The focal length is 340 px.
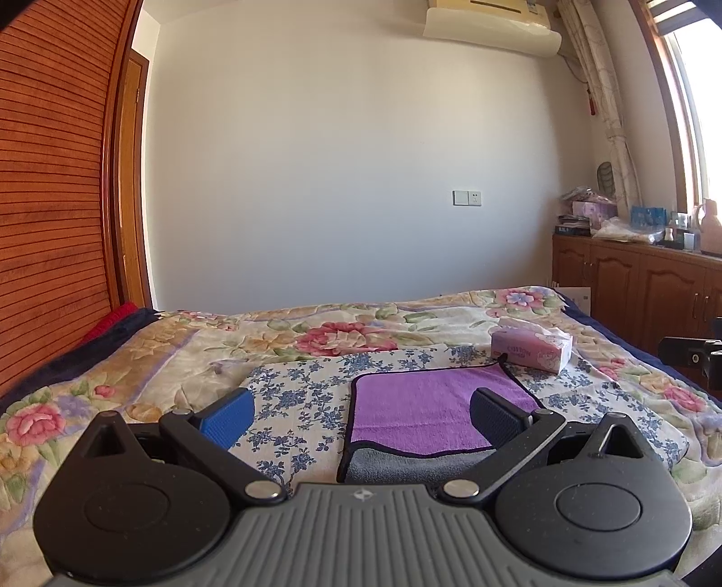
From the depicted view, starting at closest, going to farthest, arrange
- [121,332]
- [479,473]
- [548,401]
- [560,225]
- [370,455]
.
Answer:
[479,473] → [370,455] → [548,401] → [121,332] → [560,225]

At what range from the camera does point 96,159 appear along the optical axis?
67.3cm

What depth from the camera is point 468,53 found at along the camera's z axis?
1.509 m

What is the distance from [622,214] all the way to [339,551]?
203.8cm

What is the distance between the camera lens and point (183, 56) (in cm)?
141.8

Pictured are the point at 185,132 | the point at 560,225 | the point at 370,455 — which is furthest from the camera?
the point at 560,225

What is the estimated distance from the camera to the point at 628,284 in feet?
3.870

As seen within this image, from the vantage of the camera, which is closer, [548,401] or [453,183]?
[548,401]

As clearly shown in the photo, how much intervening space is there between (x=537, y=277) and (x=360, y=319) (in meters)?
1.405

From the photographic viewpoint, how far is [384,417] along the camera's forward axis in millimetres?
458

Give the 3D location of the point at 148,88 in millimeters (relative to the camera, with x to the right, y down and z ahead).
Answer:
(-1373, -1430, 1437)

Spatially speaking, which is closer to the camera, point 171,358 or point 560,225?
point 171,358

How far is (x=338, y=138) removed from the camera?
64.62 inches

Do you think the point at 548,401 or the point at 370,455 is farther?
the point at 548,401

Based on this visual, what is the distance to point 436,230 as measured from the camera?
1.792 m

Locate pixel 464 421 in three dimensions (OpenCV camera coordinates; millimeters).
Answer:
(136, 148, 428)

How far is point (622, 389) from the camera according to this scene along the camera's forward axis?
445mm

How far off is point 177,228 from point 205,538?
205.7 centimetres

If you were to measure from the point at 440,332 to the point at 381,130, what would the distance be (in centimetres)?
129.1

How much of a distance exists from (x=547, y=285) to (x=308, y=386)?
1.838 metres

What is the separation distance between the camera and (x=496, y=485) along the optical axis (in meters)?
0.060

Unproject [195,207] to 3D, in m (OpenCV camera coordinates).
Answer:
(-0.974, -0.610, 1.690)

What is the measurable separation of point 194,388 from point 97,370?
0.243 m
